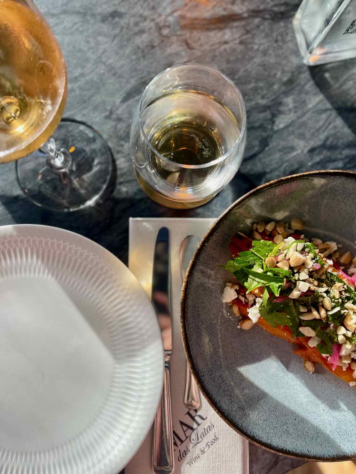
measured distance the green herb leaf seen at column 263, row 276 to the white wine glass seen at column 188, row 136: 12.2 cm
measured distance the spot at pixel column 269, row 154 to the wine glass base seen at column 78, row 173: 15.8 cm
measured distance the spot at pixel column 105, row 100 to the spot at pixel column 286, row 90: 14.9 cm
